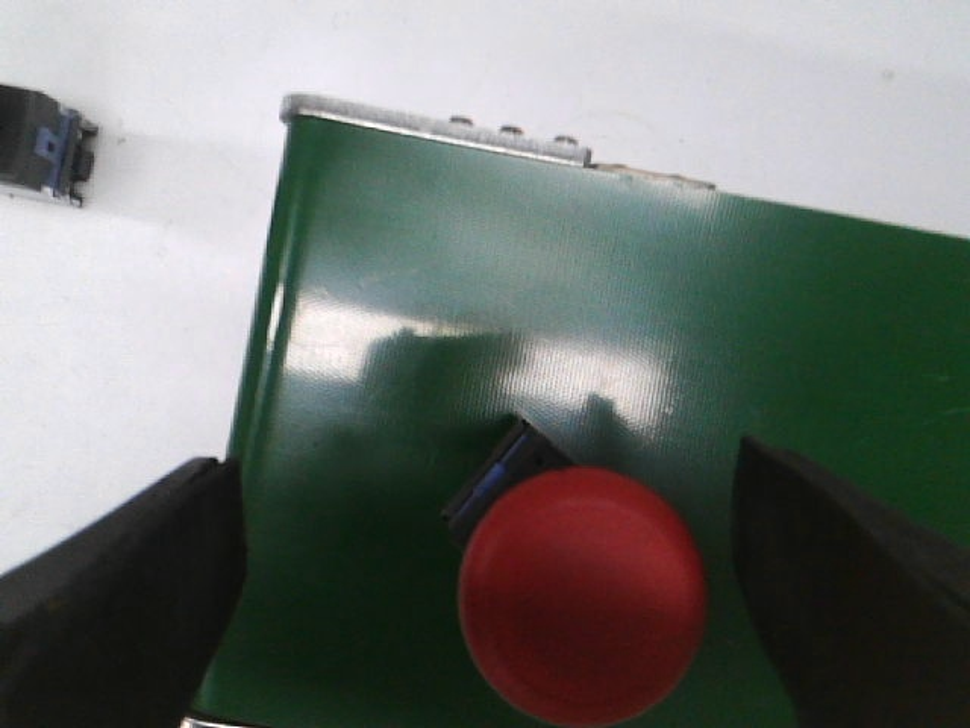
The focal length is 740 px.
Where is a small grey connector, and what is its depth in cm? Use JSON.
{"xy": [46, 143], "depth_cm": 23.0}
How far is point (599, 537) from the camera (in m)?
0.112
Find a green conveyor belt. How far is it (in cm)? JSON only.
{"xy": [607, 334], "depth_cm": 18.9}
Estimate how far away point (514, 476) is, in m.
0.168
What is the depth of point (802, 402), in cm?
18.9
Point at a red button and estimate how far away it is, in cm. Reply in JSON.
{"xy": [584, 593], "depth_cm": 11.1}
